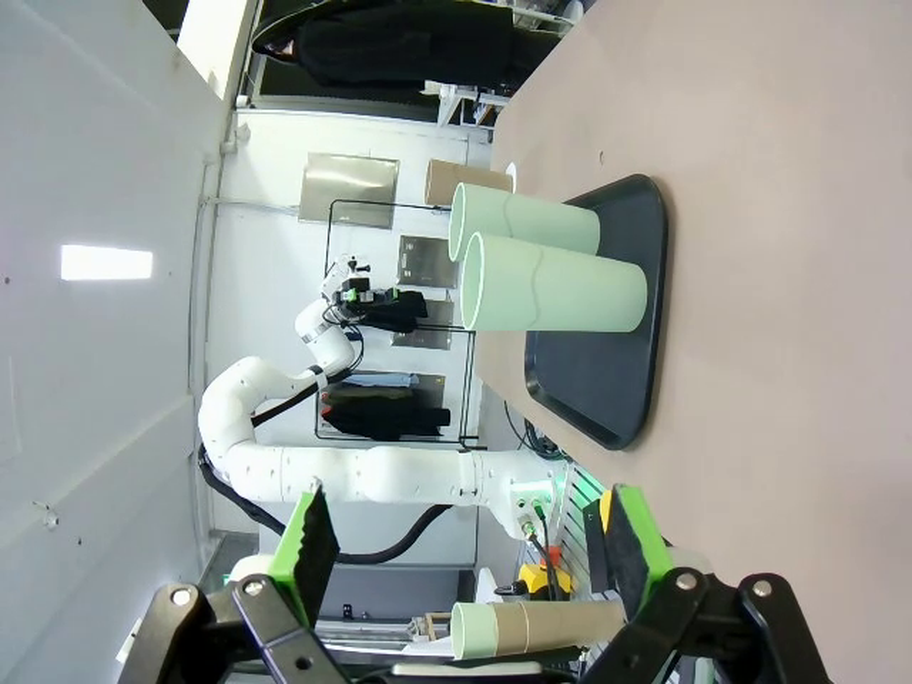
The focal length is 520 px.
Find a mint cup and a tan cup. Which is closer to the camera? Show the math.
Mint cup: at (520, 285), depth ≈ 41.6 cm
Tan cup: at (435, 188), depth ≈ 90.4 cm
Depths: 41.6 < 90.4
Closer to the camera: mint cup
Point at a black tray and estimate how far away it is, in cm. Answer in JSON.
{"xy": [590, 378], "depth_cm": 56.0}
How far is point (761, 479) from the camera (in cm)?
28.8
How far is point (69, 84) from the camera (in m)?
1.636
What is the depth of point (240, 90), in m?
3.909
